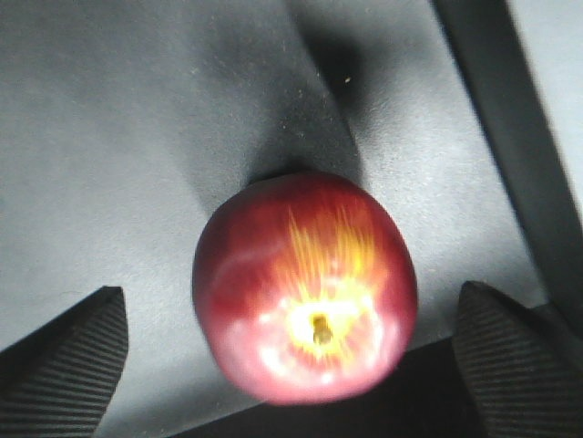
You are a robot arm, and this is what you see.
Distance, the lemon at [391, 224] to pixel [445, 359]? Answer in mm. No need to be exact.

This image doesn't seem to have a lemon in it.

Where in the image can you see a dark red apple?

[306, 288]

